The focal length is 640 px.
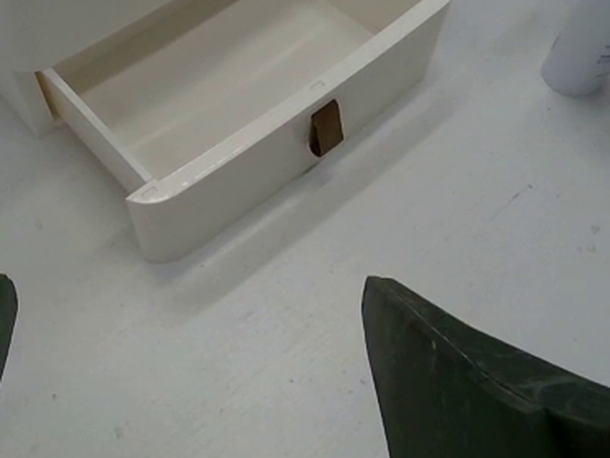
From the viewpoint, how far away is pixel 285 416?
37.2cm

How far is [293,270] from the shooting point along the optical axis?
0.417 metres

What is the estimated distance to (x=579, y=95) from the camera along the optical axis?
505 millimetres

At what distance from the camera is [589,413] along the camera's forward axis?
2.99 inches

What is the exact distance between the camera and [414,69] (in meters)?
0.476

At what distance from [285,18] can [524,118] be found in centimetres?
19.7

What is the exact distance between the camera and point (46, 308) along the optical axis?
1.269ft

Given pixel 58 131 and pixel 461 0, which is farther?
pixel 461 0

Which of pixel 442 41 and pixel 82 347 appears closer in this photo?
pixel 82 347

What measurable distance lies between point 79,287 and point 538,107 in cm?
35.4

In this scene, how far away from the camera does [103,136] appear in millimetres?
370

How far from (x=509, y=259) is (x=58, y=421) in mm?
298

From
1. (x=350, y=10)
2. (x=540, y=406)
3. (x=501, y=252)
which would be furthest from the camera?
(x=350, y=10)

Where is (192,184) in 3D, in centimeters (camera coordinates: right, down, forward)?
(-6.3, -2.5, 35.3)

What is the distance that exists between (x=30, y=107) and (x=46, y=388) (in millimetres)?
189

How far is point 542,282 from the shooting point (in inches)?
16.91

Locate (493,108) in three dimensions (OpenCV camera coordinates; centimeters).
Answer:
(13.6, -8.9, 49.5)

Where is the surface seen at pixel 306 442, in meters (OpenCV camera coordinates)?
(0.000, 0.120, 0.366)

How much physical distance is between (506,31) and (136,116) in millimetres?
300

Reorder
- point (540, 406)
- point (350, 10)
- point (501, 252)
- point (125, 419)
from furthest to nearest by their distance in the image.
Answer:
1. point (350, 10)
2. point (501, 252)
3. point (125, 419)
4. point (540, 406)

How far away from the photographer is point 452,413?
0.330 feet

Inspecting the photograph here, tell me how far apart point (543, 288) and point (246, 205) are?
7.64 inches

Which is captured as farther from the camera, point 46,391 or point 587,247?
point 587,247
